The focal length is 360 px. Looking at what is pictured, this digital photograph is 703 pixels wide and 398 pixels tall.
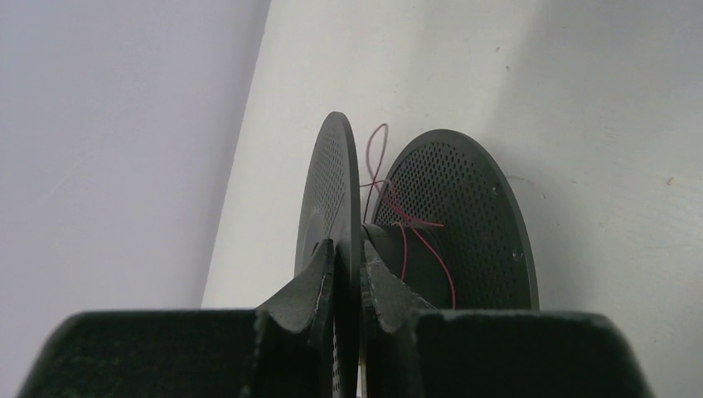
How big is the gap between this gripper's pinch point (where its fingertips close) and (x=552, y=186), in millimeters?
128

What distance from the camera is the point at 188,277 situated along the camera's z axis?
25.62 inches

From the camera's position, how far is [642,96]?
0.17m

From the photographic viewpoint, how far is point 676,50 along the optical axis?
15.9cm

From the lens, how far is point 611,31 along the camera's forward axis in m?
0.18

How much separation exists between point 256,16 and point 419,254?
0.51 m

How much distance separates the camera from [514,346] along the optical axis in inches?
1.20

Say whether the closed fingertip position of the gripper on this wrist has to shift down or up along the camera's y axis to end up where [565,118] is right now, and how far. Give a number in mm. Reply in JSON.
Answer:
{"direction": "up", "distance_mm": 68}

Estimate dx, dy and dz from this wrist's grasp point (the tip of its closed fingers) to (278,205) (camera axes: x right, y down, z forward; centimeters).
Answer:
(-9.7, -2.2, 32.2)

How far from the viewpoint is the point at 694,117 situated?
153 mm

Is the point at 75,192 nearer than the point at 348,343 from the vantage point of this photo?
No

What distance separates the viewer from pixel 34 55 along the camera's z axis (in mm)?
437

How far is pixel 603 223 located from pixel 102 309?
70.6cm

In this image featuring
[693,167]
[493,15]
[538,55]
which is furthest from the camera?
[493,15]

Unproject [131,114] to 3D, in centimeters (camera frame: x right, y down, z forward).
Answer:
(-32.0, -13.7, 51.0)

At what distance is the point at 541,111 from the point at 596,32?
47mm

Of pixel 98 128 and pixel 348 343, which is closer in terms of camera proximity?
pixel 348 343

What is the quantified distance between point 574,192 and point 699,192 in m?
0.05

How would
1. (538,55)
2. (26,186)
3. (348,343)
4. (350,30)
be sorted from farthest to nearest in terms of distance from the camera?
(26,186)
(350,30)
(538,55)
(348,343)

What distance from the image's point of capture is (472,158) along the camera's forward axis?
0.666 ft

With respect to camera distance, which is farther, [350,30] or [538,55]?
[350,30]

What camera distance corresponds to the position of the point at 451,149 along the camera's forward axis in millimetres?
221

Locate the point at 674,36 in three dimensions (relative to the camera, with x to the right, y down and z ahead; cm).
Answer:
(15.0, -8.0, 16.0)

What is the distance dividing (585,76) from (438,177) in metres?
0.10

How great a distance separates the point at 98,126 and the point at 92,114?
0.055 ft

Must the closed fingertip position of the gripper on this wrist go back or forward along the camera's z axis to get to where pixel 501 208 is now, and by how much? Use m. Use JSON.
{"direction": "forward", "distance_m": 0.031}

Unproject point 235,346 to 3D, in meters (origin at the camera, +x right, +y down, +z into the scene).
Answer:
(-0.010, 0.012, 0.031)
